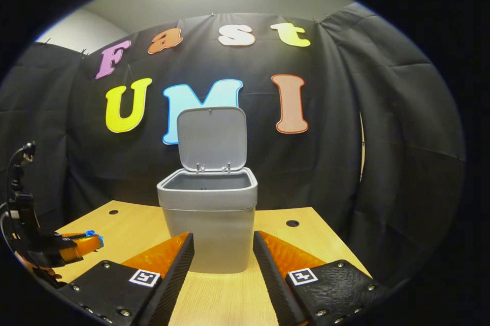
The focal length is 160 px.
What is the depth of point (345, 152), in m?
0.587
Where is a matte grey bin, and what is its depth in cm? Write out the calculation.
Location: (208, 191)
Edge pixels: (157, 190), (257, 190)
Apparent span = 257 - 157 = 100 px
True span: about 18.7 cm
Depth = focal length * true span / apparent span = 160 * 18.7 / 100 = 29.9 cm
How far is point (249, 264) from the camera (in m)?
0.369
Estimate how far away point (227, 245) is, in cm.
30.7
